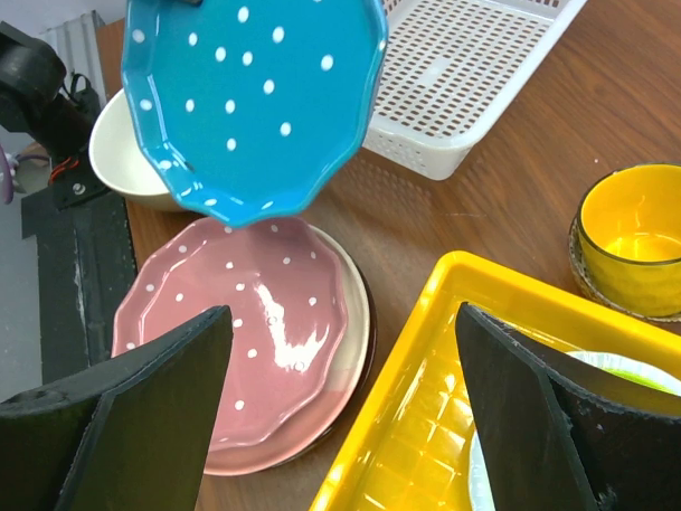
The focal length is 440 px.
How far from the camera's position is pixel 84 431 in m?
0.066

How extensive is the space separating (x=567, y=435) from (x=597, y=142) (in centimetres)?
45.7

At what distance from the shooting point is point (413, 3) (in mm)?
586

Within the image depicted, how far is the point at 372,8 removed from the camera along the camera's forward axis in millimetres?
209

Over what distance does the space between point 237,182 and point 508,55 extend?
396 mm

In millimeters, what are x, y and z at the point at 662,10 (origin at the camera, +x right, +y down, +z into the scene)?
(378, -287, 510)

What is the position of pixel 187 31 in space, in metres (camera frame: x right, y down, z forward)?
(-0.099, -0.145, 0.286)

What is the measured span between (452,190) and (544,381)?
386 millimetres

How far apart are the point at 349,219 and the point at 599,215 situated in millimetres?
227

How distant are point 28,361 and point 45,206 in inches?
7.80

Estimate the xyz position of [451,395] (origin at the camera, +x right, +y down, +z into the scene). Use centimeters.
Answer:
(9.1, 11.5, 35.9)

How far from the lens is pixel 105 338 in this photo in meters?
0.443

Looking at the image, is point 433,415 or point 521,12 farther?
point 521,12

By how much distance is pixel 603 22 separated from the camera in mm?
517

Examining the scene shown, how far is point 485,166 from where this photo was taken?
456 millimetres

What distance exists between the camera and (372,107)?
0.226 m

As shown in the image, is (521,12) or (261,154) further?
(521,12)

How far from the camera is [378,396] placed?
0.311m

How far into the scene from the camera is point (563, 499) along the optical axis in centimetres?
7.5

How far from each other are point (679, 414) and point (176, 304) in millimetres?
362

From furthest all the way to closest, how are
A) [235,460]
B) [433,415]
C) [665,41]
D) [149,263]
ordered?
[665,41], [149,263], [433,415], [235,460]

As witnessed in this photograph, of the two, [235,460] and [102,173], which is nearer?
[235,460]

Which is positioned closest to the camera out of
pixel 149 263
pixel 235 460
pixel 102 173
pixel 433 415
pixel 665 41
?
pixel 235 460
